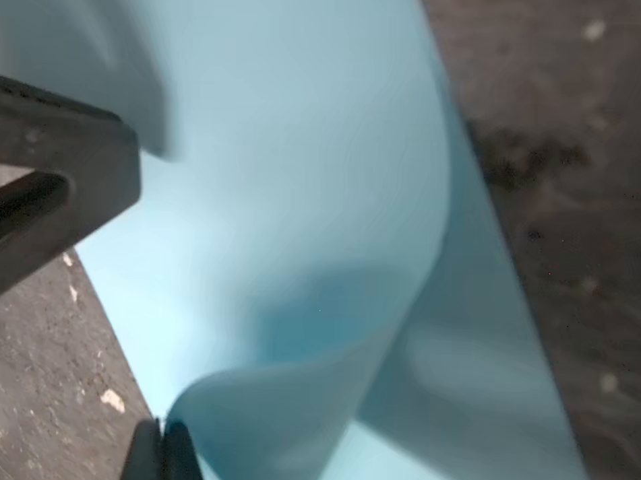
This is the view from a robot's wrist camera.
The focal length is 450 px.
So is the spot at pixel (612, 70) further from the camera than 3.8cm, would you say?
Yes
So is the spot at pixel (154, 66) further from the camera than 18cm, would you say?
No
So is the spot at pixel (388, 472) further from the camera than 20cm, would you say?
No
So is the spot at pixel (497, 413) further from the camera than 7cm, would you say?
Yes
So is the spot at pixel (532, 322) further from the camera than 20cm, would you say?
No
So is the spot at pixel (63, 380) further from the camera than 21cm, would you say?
No
